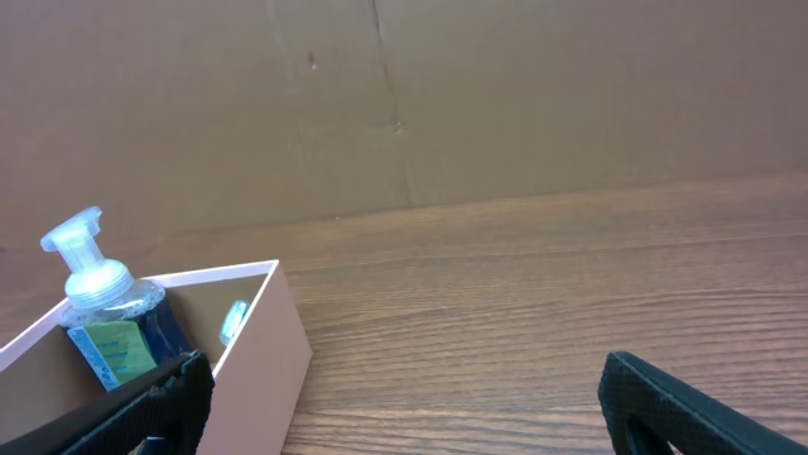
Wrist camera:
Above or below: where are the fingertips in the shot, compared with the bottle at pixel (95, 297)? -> below
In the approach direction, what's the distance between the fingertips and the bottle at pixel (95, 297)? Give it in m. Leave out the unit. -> 0.184
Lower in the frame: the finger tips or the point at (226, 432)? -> the point at (226, 432)
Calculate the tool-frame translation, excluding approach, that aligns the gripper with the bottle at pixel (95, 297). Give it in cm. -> left by 23.3, down by 10.6
